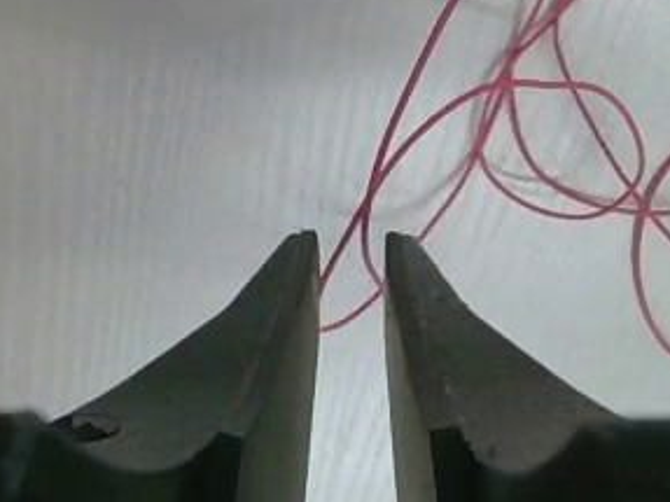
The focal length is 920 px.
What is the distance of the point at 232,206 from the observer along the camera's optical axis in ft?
0.688

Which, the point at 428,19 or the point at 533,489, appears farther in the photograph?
the point at 428,19

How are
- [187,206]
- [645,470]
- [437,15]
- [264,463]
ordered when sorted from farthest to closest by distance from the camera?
[187,206], [437,15], [264,463], [645,470]

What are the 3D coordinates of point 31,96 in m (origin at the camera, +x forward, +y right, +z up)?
(0.196, -0.068, 0.033)

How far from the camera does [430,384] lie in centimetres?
8.6

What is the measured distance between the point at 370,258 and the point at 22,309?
8.5 centimetres

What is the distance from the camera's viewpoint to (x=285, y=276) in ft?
0.394

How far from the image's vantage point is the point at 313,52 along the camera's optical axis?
192 mm

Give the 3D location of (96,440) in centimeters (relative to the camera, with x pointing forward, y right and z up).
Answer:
(7.0, -1.8, -1.4)

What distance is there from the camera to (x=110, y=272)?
217mm

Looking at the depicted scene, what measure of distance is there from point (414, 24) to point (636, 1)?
4.8 centimetres

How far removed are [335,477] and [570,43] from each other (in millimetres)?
130

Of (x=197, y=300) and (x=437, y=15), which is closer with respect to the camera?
(x=437, y=15)

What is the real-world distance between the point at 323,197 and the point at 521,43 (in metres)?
0.057

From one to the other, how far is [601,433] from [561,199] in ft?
0.600

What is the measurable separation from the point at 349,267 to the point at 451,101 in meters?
0.047

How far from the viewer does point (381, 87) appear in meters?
0.196

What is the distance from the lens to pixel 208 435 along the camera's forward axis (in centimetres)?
7.2

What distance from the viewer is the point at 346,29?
0.623 ft

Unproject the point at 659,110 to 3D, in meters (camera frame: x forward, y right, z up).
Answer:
(0.200, 0.071, 0.031)

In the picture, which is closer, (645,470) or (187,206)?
(645,470)

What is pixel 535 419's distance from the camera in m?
0.075

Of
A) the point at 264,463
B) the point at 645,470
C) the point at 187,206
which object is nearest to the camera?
the point at 645,470
